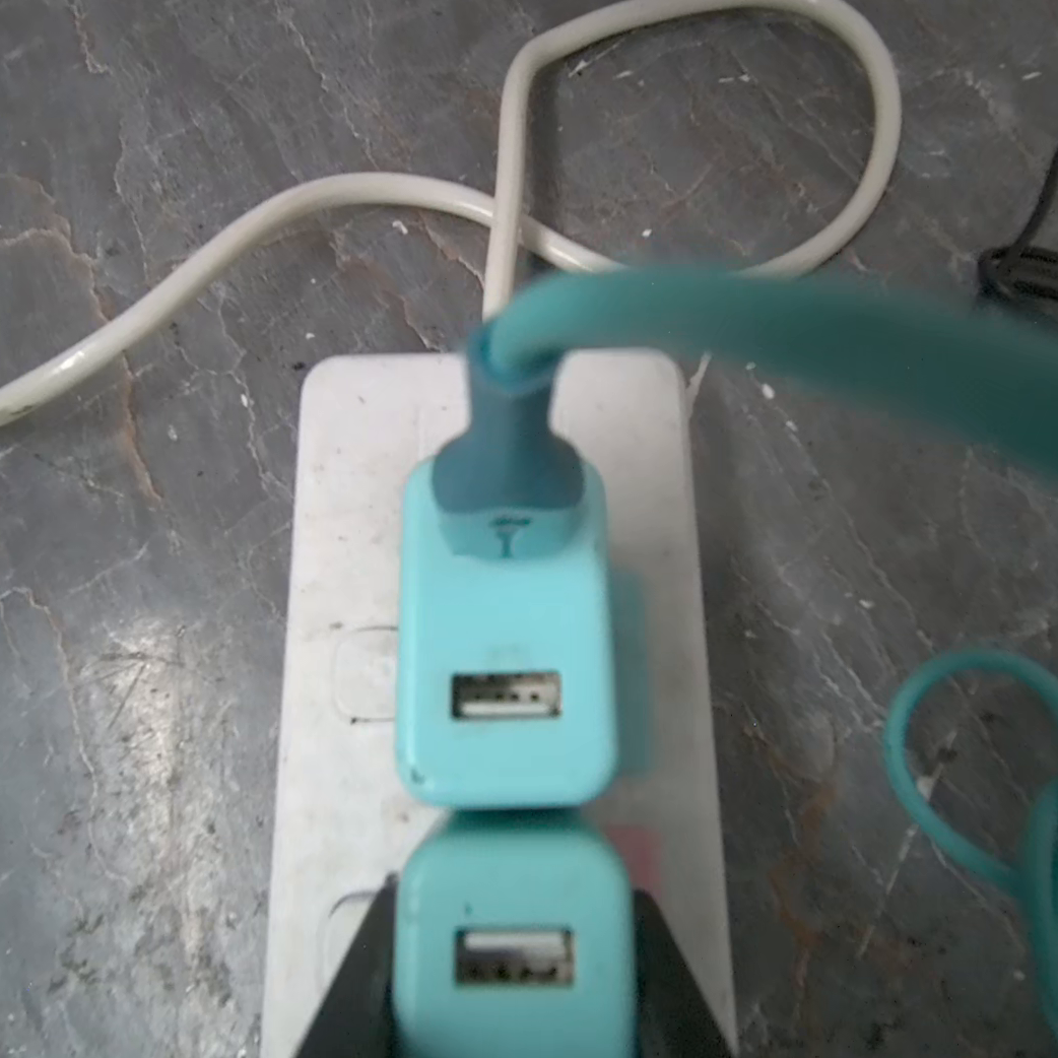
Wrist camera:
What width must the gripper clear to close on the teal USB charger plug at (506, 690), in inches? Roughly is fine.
1 inch.
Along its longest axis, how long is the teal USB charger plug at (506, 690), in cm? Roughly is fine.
5 centimeters.
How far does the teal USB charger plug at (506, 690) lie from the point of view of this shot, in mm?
80 millimeters.
